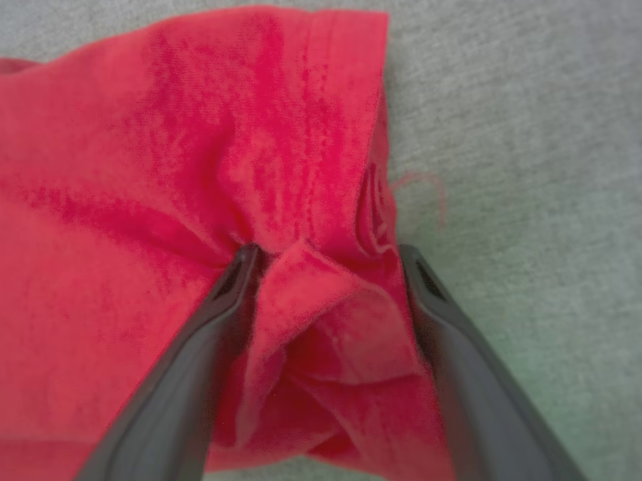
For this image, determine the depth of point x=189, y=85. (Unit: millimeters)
Approx. 96 mm.
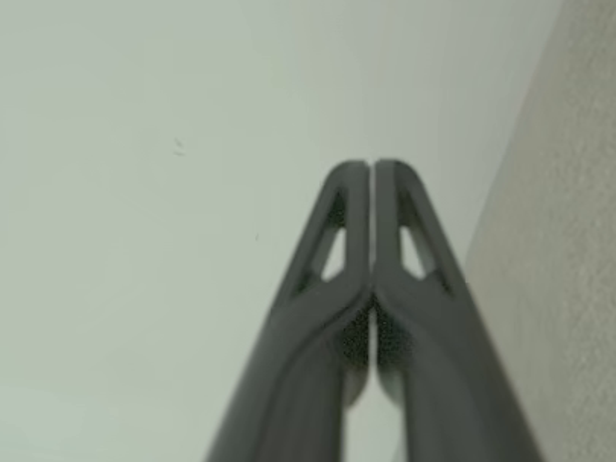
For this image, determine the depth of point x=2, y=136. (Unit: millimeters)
Approx. 680 mm.
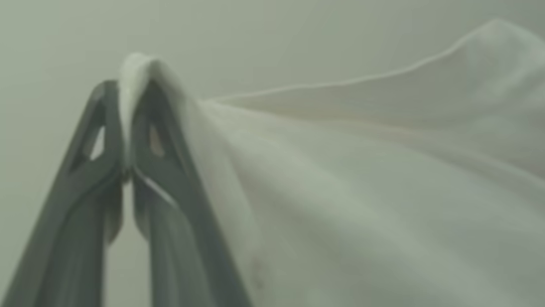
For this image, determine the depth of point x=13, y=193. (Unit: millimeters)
Approx. 380 mm.
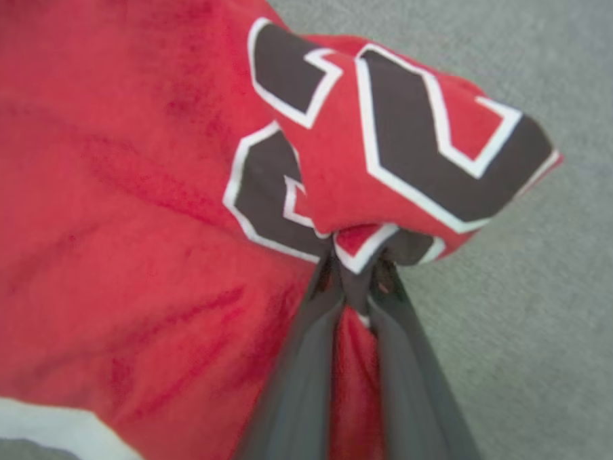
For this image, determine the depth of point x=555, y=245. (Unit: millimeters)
Approx. 129 mm.
